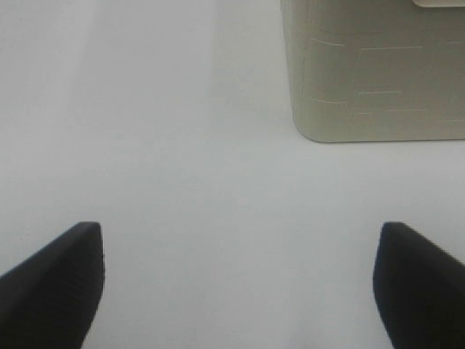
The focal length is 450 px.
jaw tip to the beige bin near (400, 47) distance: 9.3 inches
